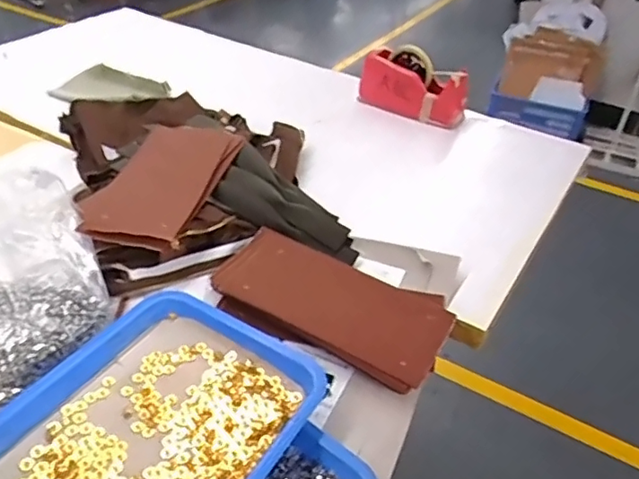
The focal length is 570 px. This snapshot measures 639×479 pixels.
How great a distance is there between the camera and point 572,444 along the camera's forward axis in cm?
131.3

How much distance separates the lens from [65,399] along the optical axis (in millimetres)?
521

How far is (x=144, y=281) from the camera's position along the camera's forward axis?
67.4cm

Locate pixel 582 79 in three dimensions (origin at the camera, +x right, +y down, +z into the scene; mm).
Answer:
(1006, -614, 2180)

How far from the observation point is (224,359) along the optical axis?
576 millimetres

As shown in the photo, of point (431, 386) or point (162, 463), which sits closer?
point (162, 463)

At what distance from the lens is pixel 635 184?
82.56 inches

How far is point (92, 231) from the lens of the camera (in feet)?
2.170

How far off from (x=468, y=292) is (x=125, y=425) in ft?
3.186

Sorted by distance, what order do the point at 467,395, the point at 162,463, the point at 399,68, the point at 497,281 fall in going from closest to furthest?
the point at 162,463
the point at 399,68
the point at 497,281
the point at 467,395

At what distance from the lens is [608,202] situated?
198.9cm

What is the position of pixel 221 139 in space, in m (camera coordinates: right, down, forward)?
(-0.139, -0.141, 0.804)

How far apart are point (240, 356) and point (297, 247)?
0.179m

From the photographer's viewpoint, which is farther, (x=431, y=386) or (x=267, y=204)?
(x=431, y=386)

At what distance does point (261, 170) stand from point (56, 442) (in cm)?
43.7

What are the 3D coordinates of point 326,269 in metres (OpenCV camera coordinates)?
(0.008, 0.036, 0.677)

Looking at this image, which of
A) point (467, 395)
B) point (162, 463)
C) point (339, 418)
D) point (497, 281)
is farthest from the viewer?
point (467, 395)

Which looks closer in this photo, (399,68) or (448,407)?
(399,68)

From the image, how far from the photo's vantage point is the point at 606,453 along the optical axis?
4.222 ft

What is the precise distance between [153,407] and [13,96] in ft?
2.611

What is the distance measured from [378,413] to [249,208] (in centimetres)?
31.9

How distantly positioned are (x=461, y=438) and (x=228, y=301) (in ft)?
3.191

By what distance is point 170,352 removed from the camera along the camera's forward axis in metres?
0.581
